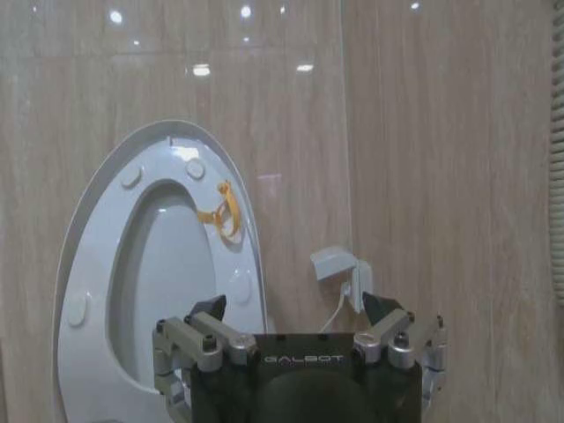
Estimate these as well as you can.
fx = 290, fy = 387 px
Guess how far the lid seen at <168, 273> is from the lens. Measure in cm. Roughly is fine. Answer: 58 centimeters
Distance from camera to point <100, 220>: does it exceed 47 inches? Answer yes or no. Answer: no
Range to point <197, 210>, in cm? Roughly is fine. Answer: 55 centimeters
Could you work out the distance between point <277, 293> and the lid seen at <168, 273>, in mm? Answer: 379 millimeters
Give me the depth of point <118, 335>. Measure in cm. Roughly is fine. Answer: 53 centimeters
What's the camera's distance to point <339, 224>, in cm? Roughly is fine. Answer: 89 centimeters
